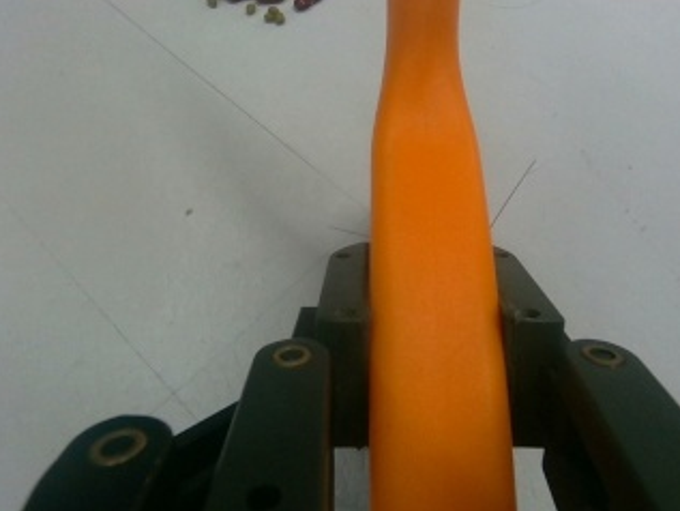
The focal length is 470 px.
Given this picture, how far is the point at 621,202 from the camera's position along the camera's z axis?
0.183 metres

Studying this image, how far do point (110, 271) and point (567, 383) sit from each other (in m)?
0.155

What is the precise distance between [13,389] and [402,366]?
0.138m

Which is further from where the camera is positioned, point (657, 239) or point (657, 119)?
point (657, 119)

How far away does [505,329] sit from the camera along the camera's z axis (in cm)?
7.7

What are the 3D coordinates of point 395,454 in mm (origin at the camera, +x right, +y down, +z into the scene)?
(9, 30, 71)

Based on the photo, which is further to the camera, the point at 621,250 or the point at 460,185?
the point at 621,250

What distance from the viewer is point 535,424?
0.076 m

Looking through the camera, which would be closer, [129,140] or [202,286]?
[202,286]

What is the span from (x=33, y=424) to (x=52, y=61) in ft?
0.517

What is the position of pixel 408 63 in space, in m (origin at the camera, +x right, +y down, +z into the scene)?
(0.017, -0.047, 0.114)

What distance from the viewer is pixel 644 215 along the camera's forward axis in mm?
180

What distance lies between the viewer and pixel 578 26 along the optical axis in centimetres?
23.0

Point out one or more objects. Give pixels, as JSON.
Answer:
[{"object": "crumbs", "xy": [249, 9]}]

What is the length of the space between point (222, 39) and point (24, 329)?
149 mm

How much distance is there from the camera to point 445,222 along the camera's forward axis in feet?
0.294

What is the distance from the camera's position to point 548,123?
0.660 feet

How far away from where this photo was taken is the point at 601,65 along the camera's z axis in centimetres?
21.7
